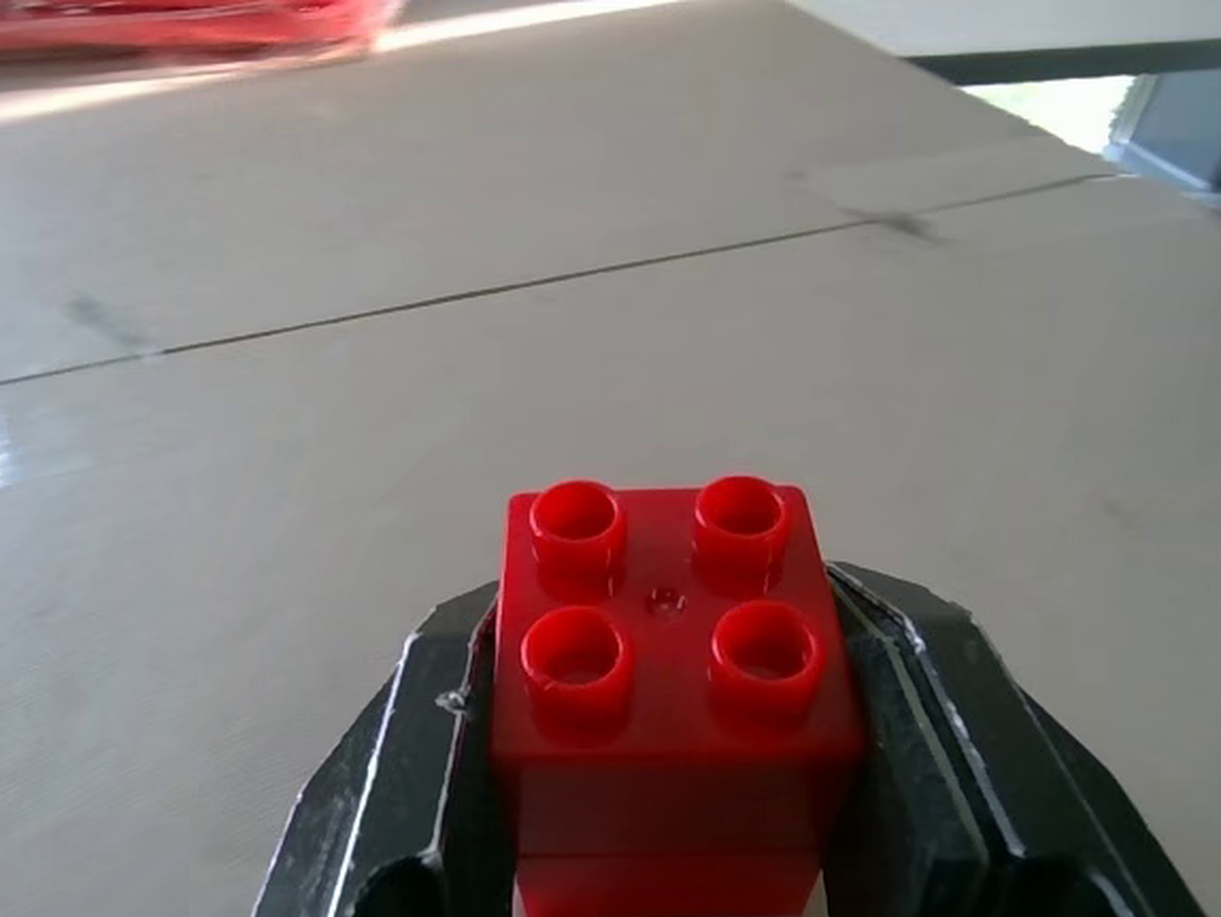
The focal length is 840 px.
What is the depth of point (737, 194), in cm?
21.9
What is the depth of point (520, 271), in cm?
19.1
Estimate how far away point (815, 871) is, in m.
0.080
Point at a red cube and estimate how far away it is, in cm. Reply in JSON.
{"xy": [675, 745], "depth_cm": 6.6}
